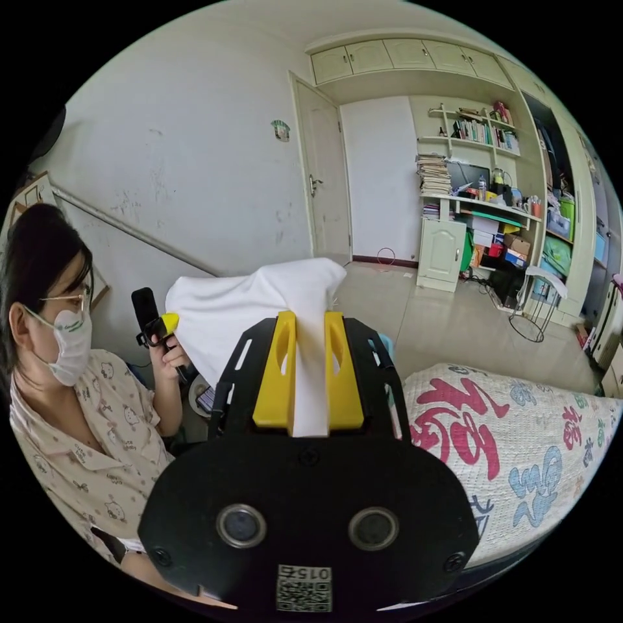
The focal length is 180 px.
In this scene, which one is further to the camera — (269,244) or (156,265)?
(269,244)

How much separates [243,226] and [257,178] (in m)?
0.403

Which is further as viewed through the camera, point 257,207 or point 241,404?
point 257,207

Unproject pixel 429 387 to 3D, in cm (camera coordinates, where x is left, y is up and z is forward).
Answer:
(-22.6, -13.7, 29.4)

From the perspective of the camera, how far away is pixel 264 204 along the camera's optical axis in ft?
4.041

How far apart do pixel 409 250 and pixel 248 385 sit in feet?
9.313

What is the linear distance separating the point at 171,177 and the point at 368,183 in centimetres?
239.8

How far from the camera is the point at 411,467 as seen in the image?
0.038 metres

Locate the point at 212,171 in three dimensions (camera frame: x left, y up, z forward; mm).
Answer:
(602, 883, 812)

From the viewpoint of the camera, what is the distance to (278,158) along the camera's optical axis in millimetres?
1176

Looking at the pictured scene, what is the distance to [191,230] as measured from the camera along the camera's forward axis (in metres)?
0.847

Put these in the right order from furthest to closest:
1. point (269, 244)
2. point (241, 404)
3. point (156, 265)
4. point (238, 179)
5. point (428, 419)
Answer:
point (269, 244) → point (238, 179) → point (156, 265) → point (428, 419) → point (241, 404)

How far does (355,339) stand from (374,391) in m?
0.032

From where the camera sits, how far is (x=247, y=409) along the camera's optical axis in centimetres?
6.2

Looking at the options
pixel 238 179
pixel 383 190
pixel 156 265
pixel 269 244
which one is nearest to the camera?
pixel 156 265

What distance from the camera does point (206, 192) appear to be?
838 mm

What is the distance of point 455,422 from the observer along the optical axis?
0.212 m

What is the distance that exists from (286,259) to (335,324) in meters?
1.593

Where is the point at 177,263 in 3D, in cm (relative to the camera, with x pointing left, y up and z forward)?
(71.8, 28.4, 80.7)

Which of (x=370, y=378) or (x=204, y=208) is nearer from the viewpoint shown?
(x=370, y=378)

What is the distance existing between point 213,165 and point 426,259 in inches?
81.63

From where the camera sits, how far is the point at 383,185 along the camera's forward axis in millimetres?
2011

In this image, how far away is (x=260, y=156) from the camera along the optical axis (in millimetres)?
1043
